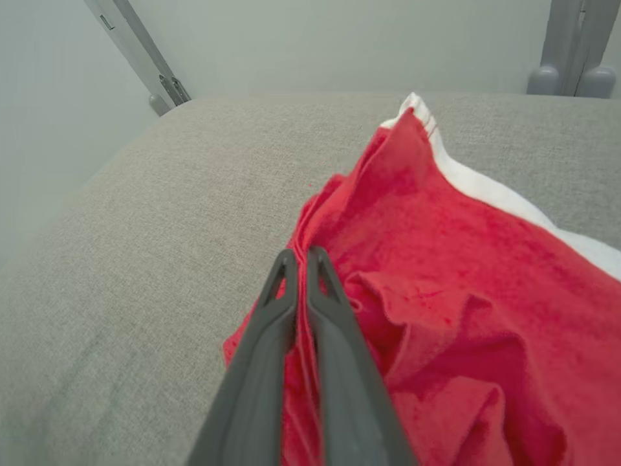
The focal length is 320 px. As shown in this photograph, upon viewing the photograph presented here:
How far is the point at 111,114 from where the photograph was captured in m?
0.841

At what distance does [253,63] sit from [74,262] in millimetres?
662

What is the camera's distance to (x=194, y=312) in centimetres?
22.0

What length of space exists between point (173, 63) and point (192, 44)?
14.1 cm

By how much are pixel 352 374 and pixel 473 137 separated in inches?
9.54

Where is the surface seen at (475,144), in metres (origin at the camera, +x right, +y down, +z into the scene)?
(0.123, -0.066, 0.243)

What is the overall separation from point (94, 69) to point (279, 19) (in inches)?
20.39

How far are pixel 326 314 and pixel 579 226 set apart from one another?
17.9cm

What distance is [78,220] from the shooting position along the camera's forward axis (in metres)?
0.363

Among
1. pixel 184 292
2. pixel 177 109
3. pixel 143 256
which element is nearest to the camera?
pixel 184 292

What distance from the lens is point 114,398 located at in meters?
0.203

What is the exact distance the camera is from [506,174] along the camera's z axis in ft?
0.709

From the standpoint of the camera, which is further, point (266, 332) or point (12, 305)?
point (12, 305)

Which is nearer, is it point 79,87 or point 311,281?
point 311,281

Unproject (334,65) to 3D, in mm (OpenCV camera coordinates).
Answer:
(50, -352, 667)

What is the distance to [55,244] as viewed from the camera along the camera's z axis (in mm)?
351

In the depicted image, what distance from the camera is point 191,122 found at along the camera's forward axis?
17.04 inches

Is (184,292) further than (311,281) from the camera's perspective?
Yes

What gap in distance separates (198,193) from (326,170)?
130 millimetres

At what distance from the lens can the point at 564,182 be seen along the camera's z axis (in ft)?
0.660

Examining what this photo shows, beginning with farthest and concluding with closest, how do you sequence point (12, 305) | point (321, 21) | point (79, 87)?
point (79, 87) > point (321, 21) > point (12, 305)

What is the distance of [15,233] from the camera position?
66.8 centimetres

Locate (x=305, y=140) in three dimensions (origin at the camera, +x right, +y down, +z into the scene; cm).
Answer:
(-0.6, -9.0, 31.0)
